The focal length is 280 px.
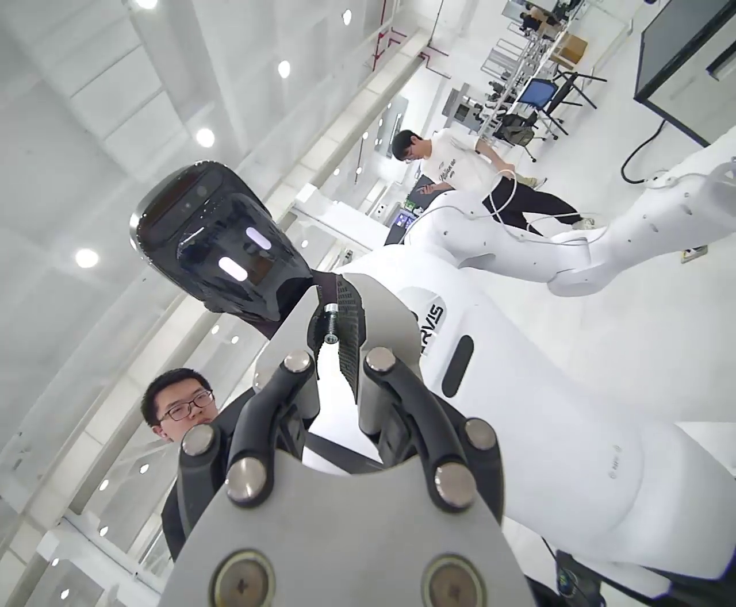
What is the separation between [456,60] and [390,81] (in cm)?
134.9

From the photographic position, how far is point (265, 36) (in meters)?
3.33

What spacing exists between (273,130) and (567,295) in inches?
185.54

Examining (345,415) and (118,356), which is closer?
(345,415)

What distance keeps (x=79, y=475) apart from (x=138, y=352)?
5.182ft

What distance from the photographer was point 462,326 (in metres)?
0.29

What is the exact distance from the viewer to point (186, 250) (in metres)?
0.31

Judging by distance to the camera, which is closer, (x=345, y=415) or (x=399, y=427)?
(x=399, y=427)

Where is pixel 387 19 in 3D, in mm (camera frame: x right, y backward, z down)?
(729, -5226, -5600)

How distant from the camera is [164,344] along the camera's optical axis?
3.78 metres

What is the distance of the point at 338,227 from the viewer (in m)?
4.12

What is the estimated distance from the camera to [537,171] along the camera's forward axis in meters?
3.33

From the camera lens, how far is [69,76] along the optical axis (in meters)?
1.91

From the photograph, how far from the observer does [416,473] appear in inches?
2.35

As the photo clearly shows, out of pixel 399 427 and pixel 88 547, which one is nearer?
pixel 399 427

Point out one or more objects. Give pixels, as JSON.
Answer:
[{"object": "small silver bolt", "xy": [330, 330]}]

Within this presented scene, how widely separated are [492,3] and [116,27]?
18.348ft

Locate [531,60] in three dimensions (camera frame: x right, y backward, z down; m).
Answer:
(2.448, -3.425, -3.202)
